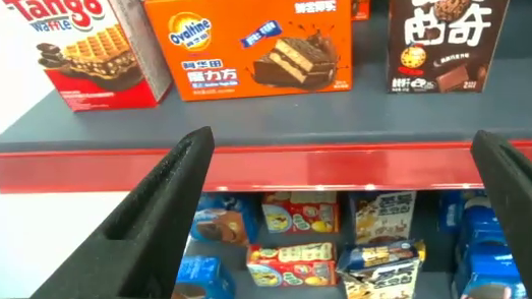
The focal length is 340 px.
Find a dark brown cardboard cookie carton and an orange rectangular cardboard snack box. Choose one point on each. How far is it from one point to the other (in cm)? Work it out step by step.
Dark brown cardboard cookie carton: pixel (450, 27), depth ≈ 27.8 cm
Orange rectangular cardboard snack box: pixel (249, 33), depth ≈ 29.4 cm
Gap in the image plane ≈ 17.0 cm
Depth gap = 29.4 - 27.8 = 1.6 cm
Straight-line distance = sqrt(gap in the image plane^2 + depth gap^2) = sqrt(17.0^2 + 1.6^2) = 17.1 cm
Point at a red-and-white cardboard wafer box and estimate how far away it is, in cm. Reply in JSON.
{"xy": [82, 38], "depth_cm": 29.9}
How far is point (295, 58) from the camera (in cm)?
31.0
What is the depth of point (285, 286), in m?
0.622
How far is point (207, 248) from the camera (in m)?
0.685
